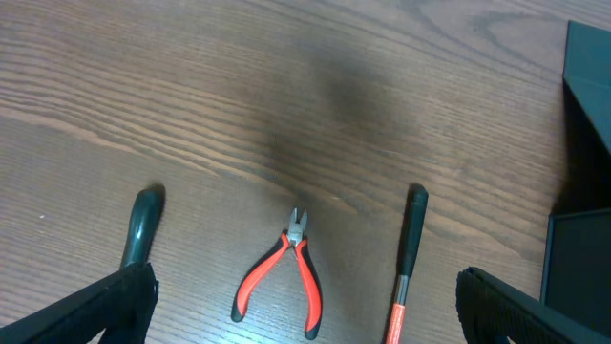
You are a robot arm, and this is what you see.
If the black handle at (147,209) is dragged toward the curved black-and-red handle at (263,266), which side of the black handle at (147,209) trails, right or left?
left
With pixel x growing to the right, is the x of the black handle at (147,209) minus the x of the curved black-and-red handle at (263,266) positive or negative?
negative
